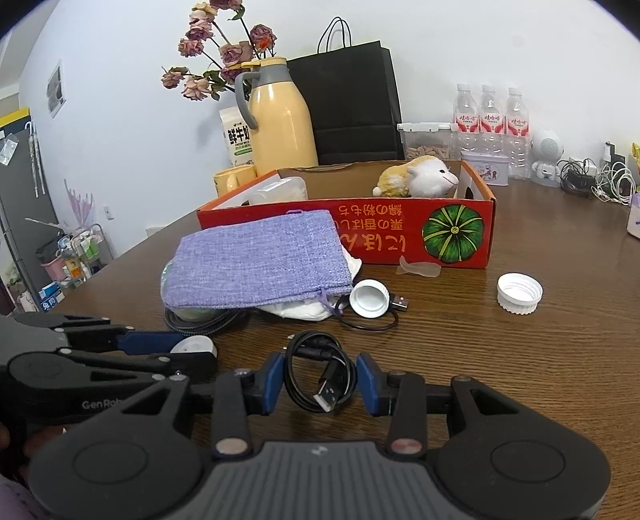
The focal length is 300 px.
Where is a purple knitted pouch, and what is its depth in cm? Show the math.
Location: (287, 257)
Edge pixels: (168, 274), (342, 250)
Apparent size = √((342 − 168)² + (274 − 250)²) = 176 px
Real size ≈ 14.1 cm
Distance from the camera = focal length × real size ÷ apparent size = 300 × 14.1 ÷ 176 = 24.0 cm
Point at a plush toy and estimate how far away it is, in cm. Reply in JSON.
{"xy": [425, 176], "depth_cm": 31.4}
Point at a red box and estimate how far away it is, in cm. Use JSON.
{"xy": [445, 232], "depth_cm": 25.2}
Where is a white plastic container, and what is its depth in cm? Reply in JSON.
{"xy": [421, 138], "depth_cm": 53.7}
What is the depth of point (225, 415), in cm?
6.9
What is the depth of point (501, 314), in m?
0.20
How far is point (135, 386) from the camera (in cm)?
11.6
